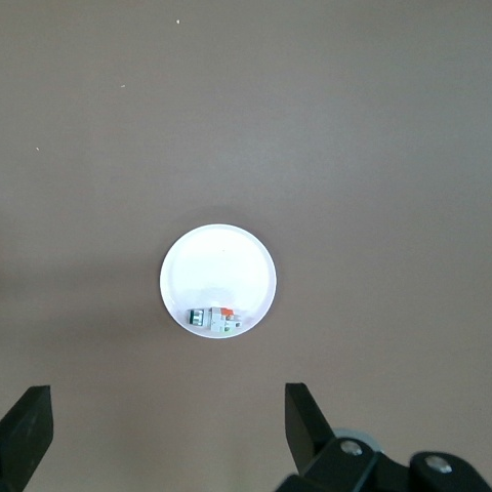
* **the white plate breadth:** 185 millimetres.
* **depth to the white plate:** 643 millimetres.
